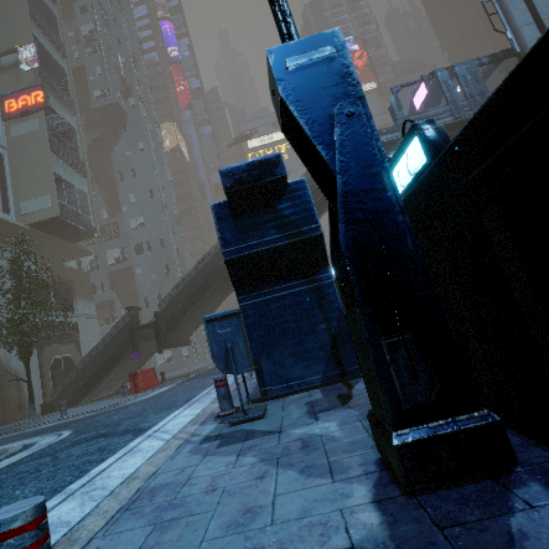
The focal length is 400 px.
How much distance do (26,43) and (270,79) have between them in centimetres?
3418

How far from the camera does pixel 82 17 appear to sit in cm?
4352

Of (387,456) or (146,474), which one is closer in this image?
(387,456)

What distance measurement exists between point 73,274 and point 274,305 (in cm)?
2910

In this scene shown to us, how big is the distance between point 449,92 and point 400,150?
20703 mm

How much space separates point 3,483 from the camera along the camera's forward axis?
5.47 metres

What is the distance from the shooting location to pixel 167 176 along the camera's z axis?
50.4m

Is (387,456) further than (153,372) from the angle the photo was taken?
No

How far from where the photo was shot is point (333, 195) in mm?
3216

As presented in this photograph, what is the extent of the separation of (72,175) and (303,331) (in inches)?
1150

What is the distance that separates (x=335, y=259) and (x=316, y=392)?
13.4ft

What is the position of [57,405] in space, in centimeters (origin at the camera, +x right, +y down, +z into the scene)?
(-1122, 670, 2016)

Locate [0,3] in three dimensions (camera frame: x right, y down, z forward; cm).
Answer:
(-2126, -2112, 2766)

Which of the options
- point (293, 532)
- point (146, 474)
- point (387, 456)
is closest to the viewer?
point (293, 532)

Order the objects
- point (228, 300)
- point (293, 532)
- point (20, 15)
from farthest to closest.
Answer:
1. point (228, 300)
2. point (20, 15)
3. point (293, 532)

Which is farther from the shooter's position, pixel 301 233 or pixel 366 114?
pixel 301 233

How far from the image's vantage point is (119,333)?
2054 cm

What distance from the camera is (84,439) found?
7830mm

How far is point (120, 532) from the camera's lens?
2827 millimetres

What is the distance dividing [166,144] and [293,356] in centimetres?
7546

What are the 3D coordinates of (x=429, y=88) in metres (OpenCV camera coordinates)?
(9.59, -11.69, 24.76)

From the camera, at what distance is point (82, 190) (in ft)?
100

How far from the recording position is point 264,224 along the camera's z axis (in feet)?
22.1
